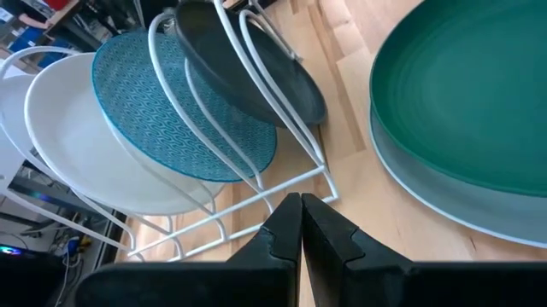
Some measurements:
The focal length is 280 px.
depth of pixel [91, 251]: 204 cm
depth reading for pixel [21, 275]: 181 cm
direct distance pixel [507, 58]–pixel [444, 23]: 8 cm
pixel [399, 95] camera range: 28 cm
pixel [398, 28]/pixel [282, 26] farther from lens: Pixel [282, 26]
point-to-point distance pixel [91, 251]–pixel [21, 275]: 39 cm
